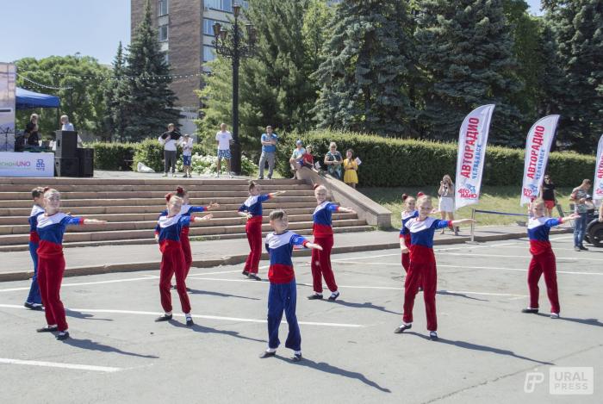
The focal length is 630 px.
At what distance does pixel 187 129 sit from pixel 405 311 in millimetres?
60067

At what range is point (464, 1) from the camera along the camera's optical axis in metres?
36.7

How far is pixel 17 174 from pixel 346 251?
10.5 metres

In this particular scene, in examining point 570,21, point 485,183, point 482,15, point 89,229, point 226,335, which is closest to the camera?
point 226,335

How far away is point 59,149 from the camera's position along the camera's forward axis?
2102 centimetres

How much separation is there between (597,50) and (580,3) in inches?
141

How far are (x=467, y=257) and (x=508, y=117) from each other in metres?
24.6

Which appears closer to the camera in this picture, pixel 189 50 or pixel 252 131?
pixel 252 131

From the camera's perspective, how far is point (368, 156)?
991 inches

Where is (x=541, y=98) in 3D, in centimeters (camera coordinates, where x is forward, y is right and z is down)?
(4459, 1700, -732)

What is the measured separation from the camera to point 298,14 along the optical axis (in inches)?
1599

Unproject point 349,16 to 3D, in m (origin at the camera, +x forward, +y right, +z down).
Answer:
(34.44, 2.62, -10.13)

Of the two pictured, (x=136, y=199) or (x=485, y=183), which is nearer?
(x=136, y=199)

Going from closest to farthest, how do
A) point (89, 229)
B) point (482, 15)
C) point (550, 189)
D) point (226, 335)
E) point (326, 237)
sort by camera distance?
point (226, 335)
point (326, 237)
point (89, 229)
point (550, 189)
point (482, 15)

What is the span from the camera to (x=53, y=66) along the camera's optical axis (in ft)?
217

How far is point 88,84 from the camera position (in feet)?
213

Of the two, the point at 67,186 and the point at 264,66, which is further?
the point at 264,66

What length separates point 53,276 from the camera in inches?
289

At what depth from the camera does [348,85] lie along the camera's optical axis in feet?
116

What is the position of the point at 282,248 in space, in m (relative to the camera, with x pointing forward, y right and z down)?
(6.74, -0.21, 0.50)

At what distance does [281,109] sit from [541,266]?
30178mm

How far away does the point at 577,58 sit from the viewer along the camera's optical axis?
42.7 metres

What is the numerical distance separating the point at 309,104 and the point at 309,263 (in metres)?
26.0
